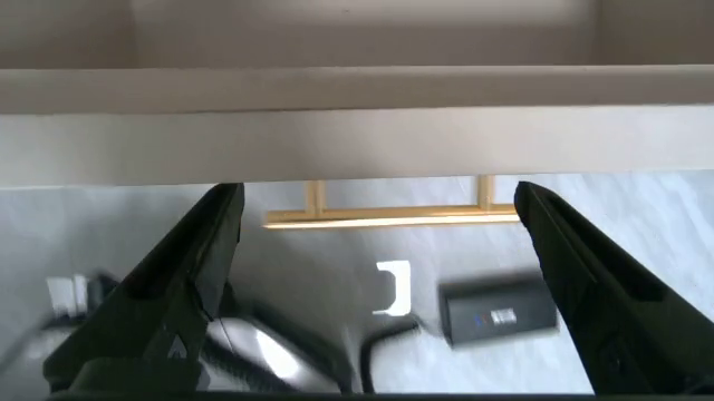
Depth estimate for the spot at pixel (624,232), please.
69.4 cm.
Depth reading at the spot at pixel (453,269)?
67.3 cm.
What's the distance between the spot at pixel (346,273) and the spot at pixel (302,306)?
11.2 cm.
